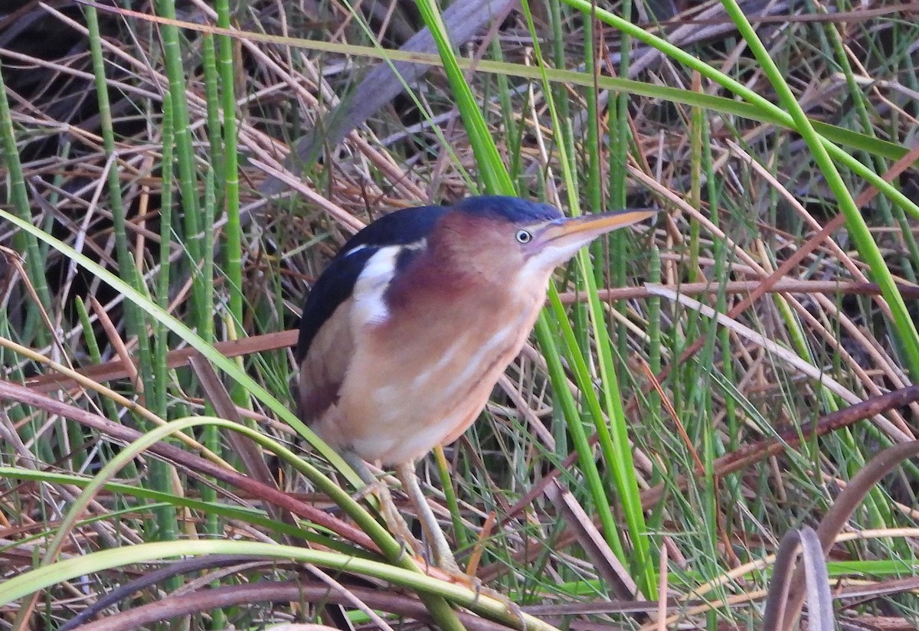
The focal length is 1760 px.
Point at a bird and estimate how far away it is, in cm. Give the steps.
Location: (427, 328)
Endpoints: (336, 449), (527, 201)
Apparent span = sqrt((527 - 336)^2 + (449 - 201)^2) = 313 px
Real span: about 14.5 cm
Distance from the camera = focal length * real span / apparent span = 1760 * 14.5 / 313 = 81.5 cm
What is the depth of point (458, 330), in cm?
80.5
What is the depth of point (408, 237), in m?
0.838
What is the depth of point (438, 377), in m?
0.811
